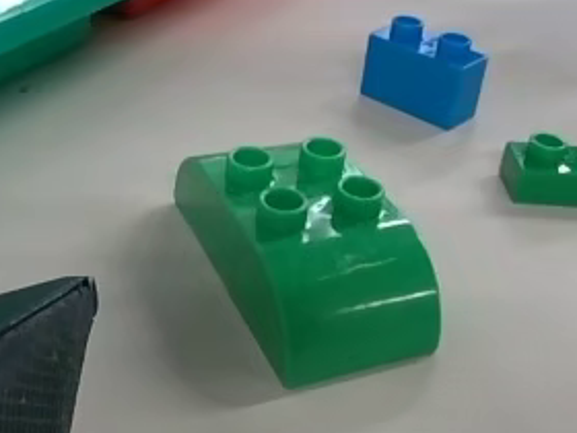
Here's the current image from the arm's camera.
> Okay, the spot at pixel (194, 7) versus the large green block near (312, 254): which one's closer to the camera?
the large green block near (312, 254)
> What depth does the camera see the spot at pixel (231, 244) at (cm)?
15.8 centimeters
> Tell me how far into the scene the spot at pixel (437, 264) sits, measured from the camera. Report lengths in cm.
18.0 centimeters
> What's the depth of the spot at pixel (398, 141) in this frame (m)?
0.228 meters
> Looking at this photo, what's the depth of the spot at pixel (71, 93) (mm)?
232 millimeters
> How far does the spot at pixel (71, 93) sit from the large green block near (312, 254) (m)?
0.115 meters
